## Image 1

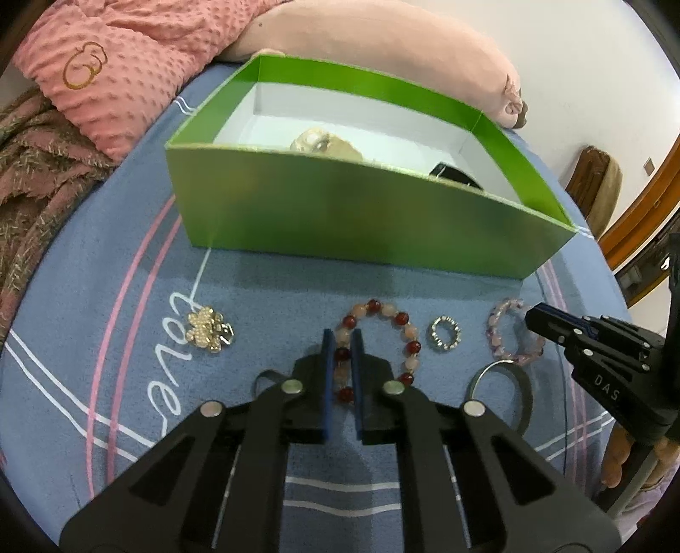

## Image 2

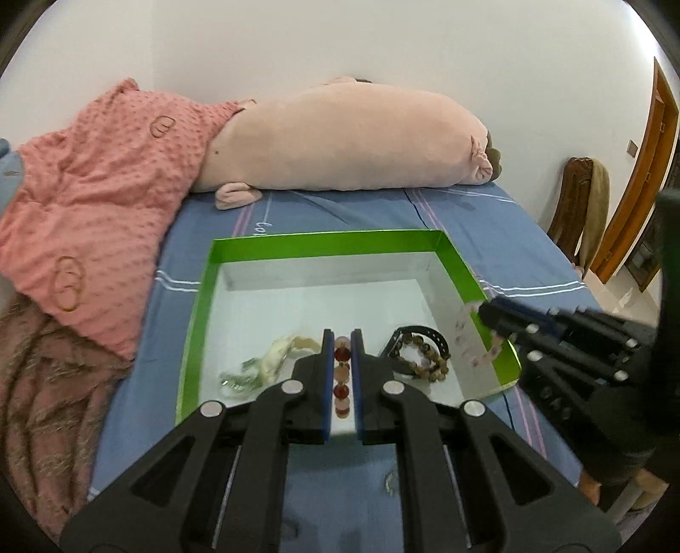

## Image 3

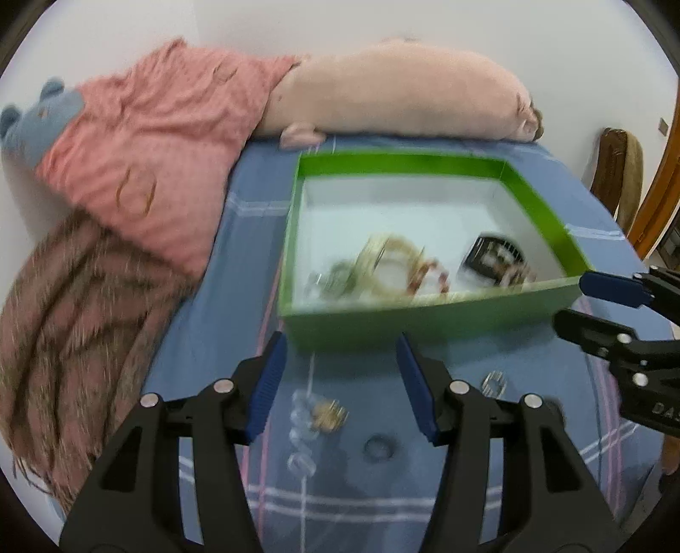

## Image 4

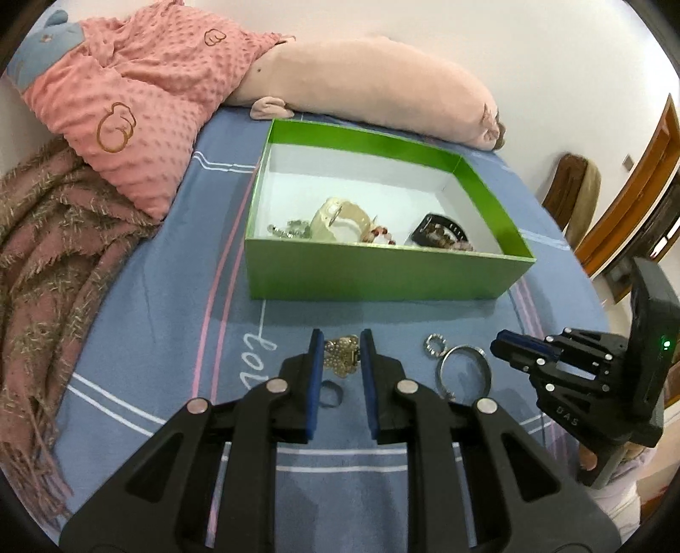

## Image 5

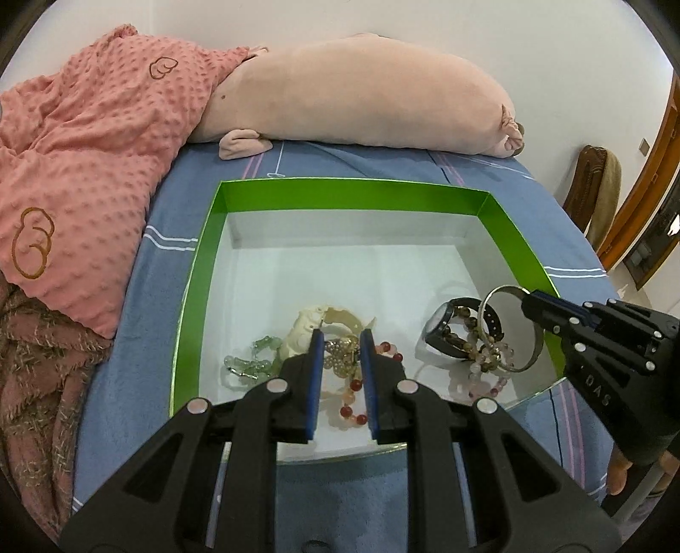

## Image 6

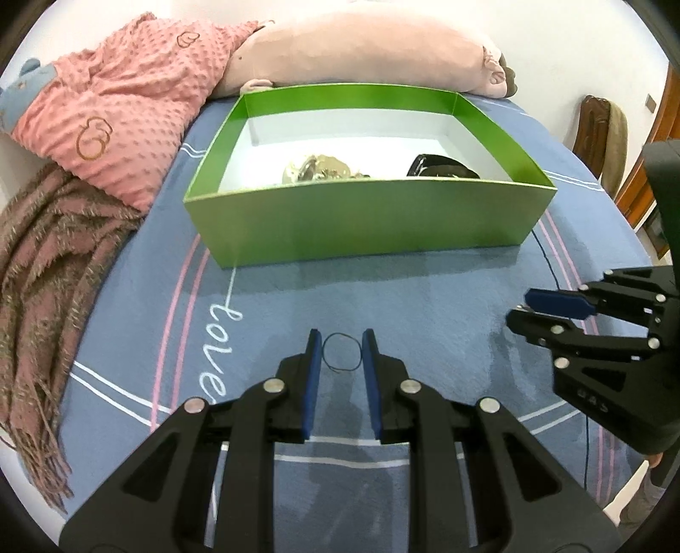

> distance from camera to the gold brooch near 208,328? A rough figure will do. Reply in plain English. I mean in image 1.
Its depth is about 114 millimetres.
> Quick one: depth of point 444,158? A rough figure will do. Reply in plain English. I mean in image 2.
Roughly 454 millimetres.
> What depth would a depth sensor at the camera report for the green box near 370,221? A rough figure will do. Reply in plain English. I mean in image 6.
Somewhere near 170 millimetres.
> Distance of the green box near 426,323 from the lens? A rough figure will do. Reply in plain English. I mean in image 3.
I'd estimate 173 millimetres.
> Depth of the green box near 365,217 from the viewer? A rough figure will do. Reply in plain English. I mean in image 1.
Its depth is about 132 millimetres.
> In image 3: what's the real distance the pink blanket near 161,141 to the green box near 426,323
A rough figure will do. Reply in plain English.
I'd say 367 millimetres.
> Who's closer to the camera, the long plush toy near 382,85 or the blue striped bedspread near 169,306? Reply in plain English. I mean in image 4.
The blue striped bedspread, it seems.
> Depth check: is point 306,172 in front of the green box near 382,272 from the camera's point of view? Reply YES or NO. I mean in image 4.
NO
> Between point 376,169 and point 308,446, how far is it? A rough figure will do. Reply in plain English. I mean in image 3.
Close to 292 millimetres.
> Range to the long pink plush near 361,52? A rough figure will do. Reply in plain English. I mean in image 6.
I'd say 357 millimetres.
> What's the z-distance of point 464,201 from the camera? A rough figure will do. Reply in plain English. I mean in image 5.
I'd say 253 millimetres.
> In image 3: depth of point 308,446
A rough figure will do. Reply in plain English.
That's 159 millimetres.
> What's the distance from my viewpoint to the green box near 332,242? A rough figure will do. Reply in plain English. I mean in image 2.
The depth is 293 millimetres.
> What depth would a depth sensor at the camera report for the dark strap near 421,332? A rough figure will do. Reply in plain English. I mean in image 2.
259 millimetres from the camera.
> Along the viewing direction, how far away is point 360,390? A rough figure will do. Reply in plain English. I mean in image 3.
I'd estimate 186 millimetres.
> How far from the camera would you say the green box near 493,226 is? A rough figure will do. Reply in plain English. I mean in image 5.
Depth: 246 millimetres.
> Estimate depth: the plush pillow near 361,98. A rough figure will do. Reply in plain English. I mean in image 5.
340 millimetres from the camera.
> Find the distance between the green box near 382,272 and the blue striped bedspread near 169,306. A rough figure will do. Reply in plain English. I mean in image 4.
Around 178 millimetres.
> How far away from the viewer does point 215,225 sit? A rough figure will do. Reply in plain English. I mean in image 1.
It's roughly 130 millimetres from the lens.
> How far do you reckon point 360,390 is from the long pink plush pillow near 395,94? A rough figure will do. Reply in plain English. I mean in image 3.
Looks like 477 millimetres.
